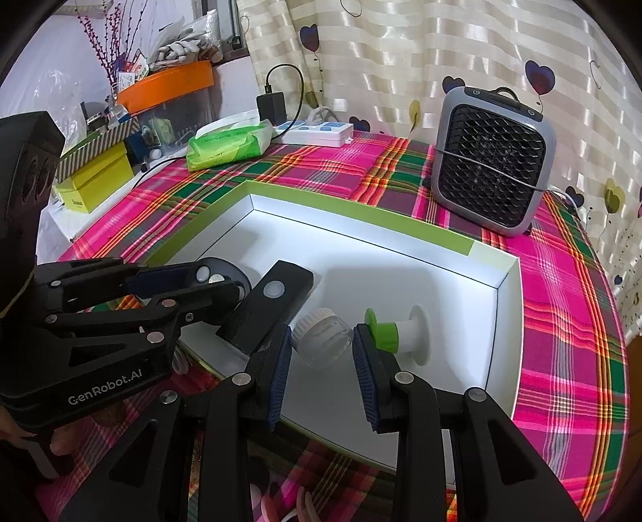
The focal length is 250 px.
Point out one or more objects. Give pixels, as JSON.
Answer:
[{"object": "small clear jar", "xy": [327, 339]}]

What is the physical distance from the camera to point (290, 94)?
1.352ft

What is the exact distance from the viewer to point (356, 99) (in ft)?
1.242

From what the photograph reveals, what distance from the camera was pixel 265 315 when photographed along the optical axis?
130 mm

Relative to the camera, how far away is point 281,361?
0.296ft

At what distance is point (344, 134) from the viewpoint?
361mm

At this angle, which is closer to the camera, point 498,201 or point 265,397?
point 265,397

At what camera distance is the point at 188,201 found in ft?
0.901

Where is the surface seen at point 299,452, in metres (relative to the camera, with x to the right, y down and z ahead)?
(-0.010, 0.092, 0.099)

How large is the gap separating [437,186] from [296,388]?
8.45 inches

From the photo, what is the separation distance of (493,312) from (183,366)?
0.682ft

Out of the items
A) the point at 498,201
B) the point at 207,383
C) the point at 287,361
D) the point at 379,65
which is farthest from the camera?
the point at 379,65

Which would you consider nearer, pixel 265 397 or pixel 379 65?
pixel 265 397

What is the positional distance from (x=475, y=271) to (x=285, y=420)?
15.5 centimetres

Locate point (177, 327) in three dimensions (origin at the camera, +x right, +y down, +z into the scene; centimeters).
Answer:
(-6.3, 2.6, 9.4)

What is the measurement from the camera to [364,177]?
0.281m

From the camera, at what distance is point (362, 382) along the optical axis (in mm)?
91

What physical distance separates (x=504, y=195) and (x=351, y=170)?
188 mm
